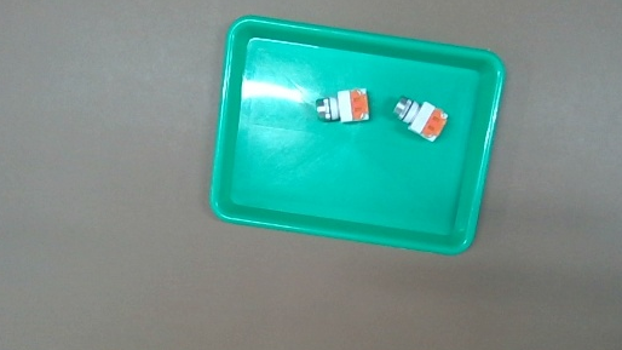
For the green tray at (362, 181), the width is 33 cm.
